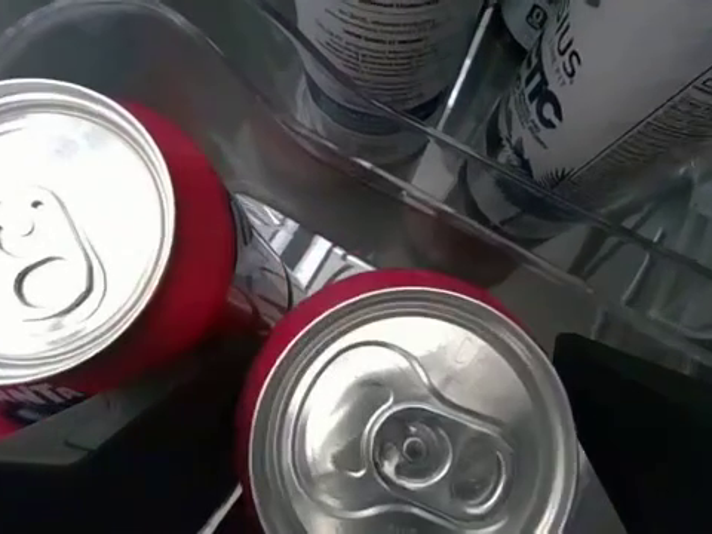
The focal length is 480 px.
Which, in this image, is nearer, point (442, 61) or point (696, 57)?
point (696, 57)

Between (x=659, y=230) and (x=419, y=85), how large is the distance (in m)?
0.143

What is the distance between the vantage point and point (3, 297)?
7.9 centimetres

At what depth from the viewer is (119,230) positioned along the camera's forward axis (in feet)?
0.268

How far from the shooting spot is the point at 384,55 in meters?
0.134

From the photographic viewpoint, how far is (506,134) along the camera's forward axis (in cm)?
15.9

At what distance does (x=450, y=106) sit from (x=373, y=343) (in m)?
0.181

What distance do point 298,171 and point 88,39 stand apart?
12.6 cm

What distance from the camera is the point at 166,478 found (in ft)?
0.245

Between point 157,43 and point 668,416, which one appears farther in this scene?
point 157,43

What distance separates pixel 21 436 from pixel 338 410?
0.140 ft

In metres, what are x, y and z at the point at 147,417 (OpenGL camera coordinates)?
(-0.030, -0.022, -0.069)

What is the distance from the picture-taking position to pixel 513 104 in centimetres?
15.0

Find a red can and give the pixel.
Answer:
[413, 408]

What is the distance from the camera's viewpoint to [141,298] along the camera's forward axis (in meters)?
0.079

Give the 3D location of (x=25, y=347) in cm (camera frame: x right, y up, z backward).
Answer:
(-5.4, -1.3, -7.8)

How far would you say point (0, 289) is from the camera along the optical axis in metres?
0.079

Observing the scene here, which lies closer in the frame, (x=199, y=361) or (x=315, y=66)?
(x=199, y=361)
